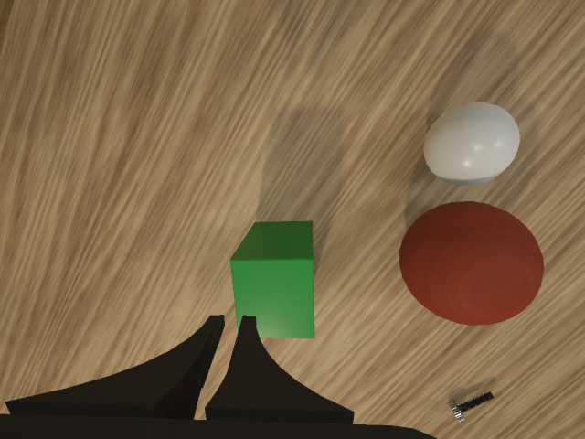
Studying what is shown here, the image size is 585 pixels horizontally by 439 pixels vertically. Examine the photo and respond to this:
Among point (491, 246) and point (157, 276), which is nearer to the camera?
point (491, 246)

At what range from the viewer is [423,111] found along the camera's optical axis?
0.544ft

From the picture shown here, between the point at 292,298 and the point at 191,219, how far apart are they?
9.9cm

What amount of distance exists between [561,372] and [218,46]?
13.00 inches

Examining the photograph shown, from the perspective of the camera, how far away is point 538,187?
174 millimetres

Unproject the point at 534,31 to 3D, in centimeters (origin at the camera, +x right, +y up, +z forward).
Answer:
(13.1, 10.2, 15.1)

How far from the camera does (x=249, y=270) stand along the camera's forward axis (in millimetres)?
134

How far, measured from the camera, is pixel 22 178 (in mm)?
194

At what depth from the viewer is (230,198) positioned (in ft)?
0.62

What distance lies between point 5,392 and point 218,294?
23.3 centimetres

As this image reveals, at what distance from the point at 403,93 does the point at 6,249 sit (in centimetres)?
30.1

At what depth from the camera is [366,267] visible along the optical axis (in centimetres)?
19.6

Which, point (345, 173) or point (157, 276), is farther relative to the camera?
point (157, 276)

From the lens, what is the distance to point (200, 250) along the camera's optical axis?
0.659ft

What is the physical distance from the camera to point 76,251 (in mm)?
208

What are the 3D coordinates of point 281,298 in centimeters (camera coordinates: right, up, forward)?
(-0.6, -3.9, 13.7)

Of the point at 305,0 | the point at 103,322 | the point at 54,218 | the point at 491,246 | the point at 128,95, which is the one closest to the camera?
the point at 491,246
